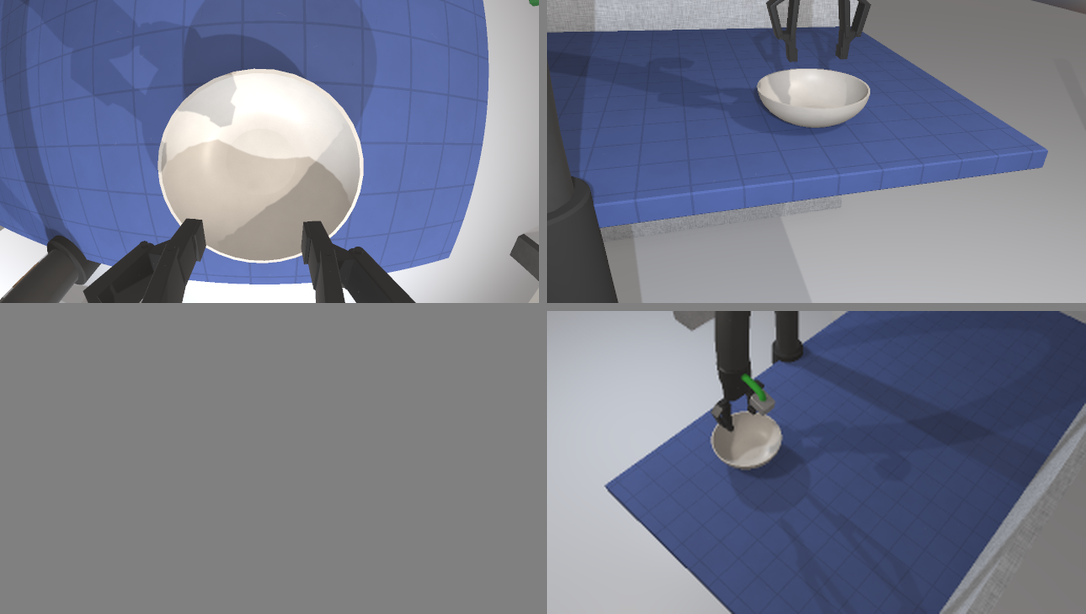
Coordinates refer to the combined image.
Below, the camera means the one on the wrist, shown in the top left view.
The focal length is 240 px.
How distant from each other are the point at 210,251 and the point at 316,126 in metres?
0.180

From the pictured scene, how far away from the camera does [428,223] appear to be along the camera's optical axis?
0.243m

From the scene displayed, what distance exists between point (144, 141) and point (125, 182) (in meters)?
0.056

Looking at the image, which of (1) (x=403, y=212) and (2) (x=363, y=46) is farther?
(1) (x=403, y=212)

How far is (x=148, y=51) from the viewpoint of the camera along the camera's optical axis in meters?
0.191

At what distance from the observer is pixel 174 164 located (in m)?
0.188

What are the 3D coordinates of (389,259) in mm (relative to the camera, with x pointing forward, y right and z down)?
(256, 156, 140)

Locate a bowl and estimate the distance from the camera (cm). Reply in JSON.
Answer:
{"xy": [260, 164], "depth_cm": 21.6}

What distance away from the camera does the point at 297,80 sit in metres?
0.155

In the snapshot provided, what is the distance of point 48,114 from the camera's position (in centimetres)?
20.2

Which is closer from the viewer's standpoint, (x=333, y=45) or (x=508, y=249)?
(x=333, y=45)

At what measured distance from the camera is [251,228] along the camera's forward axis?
0.219 m

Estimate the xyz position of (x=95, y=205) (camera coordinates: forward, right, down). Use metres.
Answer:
(0.234, -0.218, 0.068)

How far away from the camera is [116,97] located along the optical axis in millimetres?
201

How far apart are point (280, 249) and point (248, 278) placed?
0.092 meters

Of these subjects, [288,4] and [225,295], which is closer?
[288,4]

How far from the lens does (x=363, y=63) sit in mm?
196

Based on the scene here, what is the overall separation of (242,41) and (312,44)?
0.203ft
